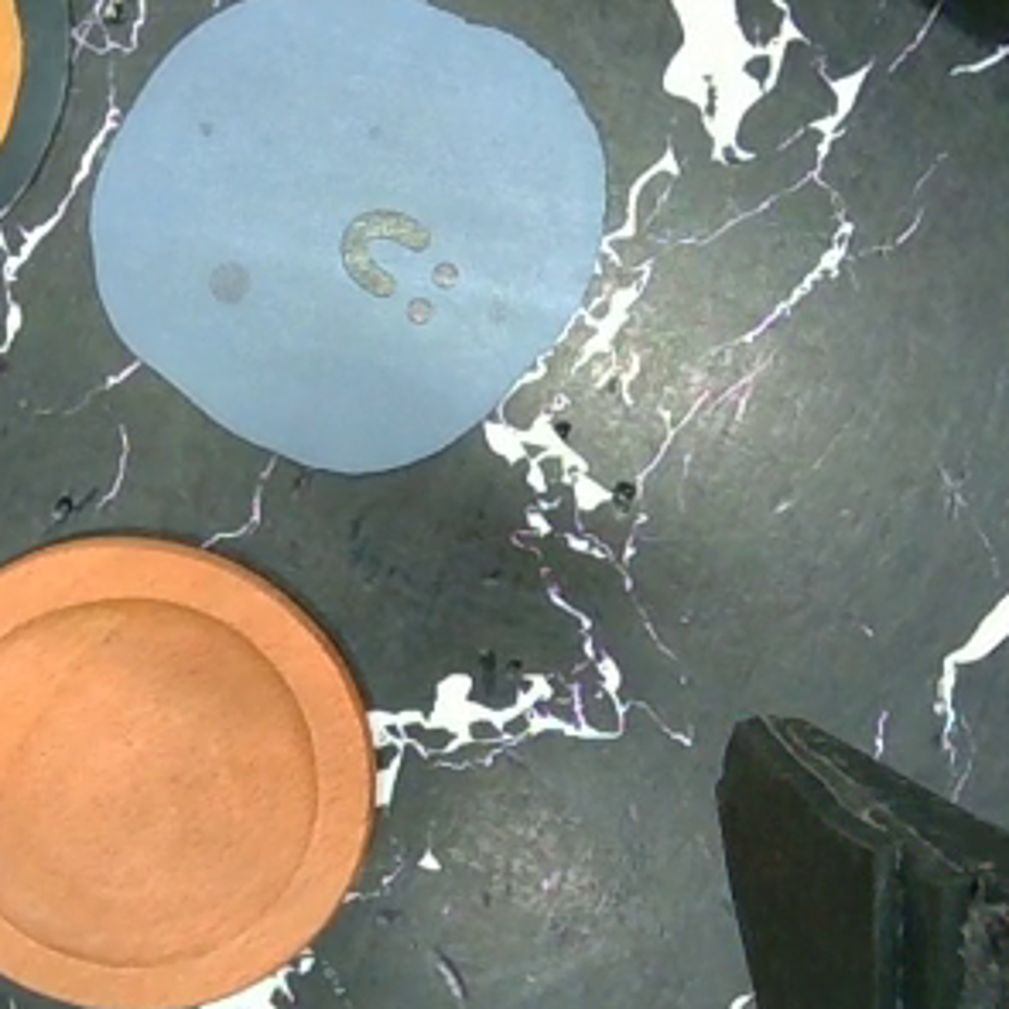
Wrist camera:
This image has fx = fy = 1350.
- Tell me how wide the grey-blue coaster at (347, 200) is. Report lengths in m.
= 0.083
- what is distance between the grey-blue coaster at (347, 200) and the wooden coaster at (159, 754)
Report lengths in m.
= 0.104
- Depth reading at the grey-blue coaster at (347, 200) in m?
= 0.235
